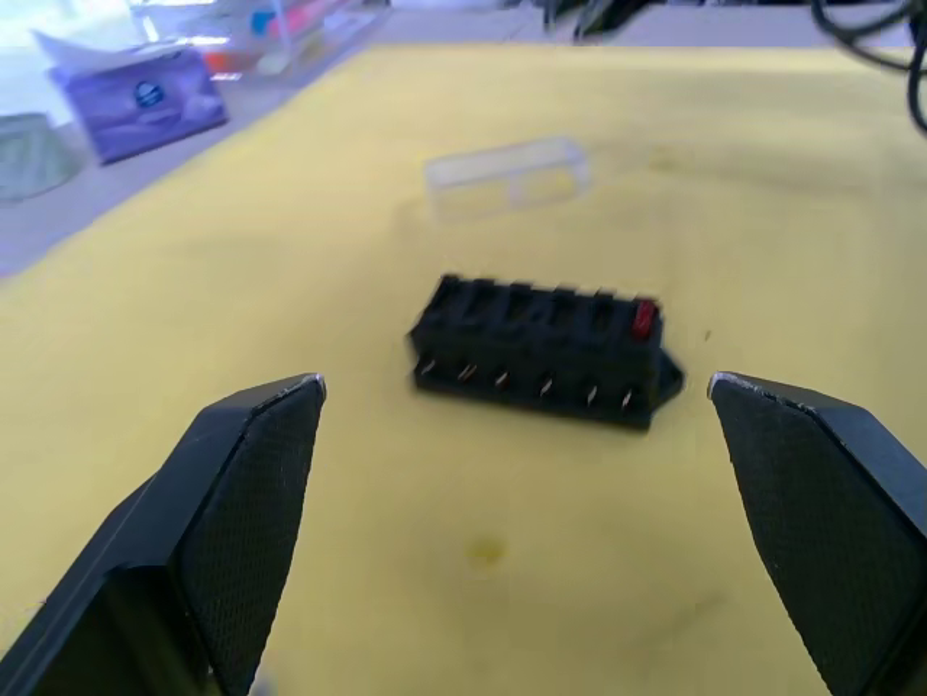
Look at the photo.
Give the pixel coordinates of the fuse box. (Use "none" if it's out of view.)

column 540, row 348

